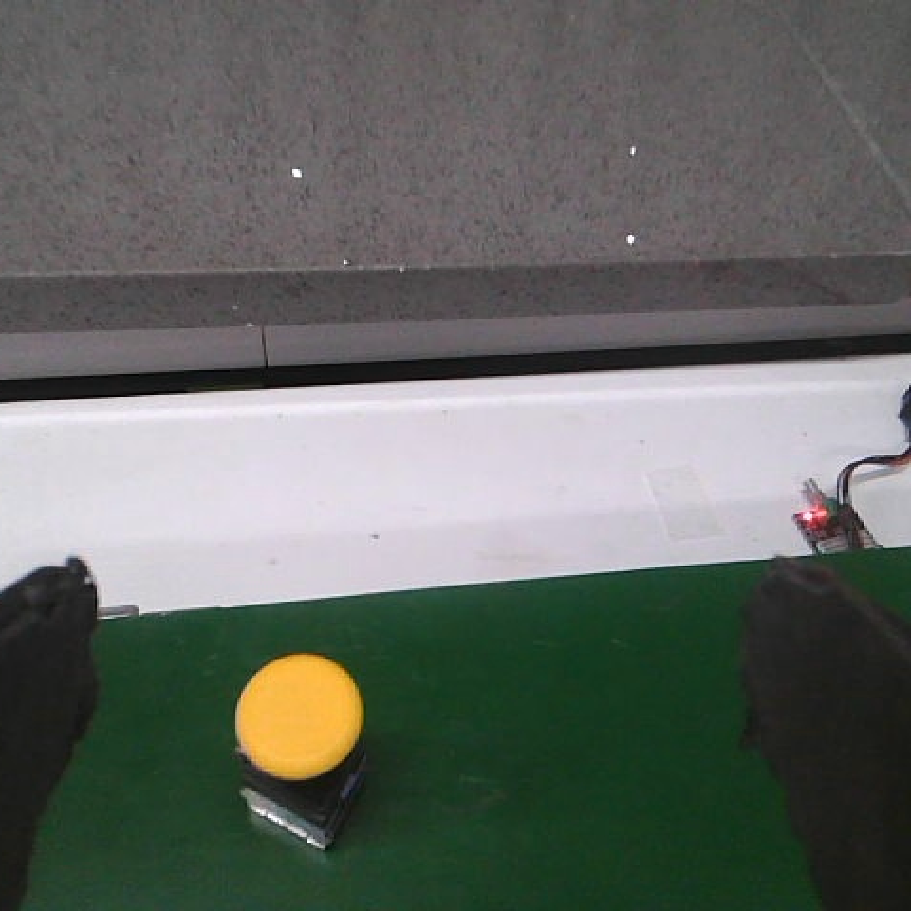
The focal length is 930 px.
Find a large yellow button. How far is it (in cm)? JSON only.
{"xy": [298, 720], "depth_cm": 26.2}
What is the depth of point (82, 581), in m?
0.097
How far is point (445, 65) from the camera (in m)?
0.609
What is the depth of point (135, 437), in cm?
51.7
